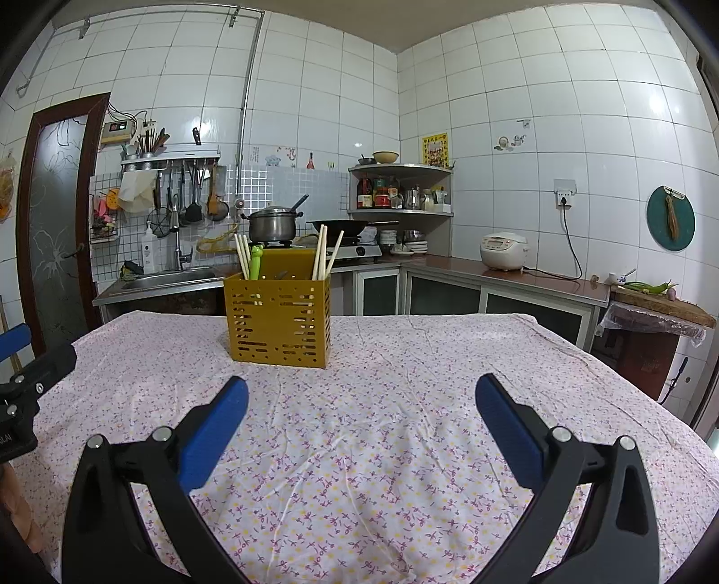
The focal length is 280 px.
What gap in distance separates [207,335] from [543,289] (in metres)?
1.12

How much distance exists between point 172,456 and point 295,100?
2051 mm

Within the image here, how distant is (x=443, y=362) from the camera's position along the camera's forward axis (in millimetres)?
410

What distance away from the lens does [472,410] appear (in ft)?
0.94

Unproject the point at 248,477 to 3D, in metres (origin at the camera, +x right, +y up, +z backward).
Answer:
(-0.097, -0.159, -0.188)

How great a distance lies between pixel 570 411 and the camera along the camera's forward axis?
0.25 metres

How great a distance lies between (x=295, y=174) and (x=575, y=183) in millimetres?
1750

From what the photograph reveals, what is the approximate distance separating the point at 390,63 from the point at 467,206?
1.62 metres

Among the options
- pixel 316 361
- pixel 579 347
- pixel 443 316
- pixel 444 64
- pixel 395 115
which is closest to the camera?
pixel 316 361

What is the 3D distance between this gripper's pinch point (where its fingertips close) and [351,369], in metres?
0.27

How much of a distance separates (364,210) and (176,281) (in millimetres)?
1300

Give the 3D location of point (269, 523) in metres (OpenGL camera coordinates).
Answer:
(-0.067, -0.169, -0.144)

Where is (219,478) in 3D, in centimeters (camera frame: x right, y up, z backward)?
(-12.2, -16.0, -17.9)

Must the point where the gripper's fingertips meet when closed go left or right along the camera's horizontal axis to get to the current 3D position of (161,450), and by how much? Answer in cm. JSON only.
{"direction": "left", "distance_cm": 5.6}

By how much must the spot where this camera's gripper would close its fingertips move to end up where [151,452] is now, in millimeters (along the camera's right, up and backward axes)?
(-58, -7, 79)

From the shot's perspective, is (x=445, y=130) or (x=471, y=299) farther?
(x=445, y=130)

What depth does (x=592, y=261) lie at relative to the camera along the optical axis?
113.5cm

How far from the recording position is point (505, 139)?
1.42 metres

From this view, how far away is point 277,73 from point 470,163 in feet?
4.93

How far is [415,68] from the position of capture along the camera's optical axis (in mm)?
1809

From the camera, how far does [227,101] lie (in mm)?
1259

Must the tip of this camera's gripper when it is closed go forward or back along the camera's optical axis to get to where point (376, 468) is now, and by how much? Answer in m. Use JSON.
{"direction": "forward", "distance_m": 0.081}

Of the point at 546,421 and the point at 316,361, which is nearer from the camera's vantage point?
the point at 546,421

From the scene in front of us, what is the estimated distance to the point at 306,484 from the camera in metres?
0.19

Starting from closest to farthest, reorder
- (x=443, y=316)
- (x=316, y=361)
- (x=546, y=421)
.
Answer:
(x=546, y=421)
(x=316, y=361)
(x=443, y=316)

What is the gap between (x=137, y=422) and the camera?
21.5cm

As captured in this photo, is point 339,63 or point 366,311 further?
point 339,63
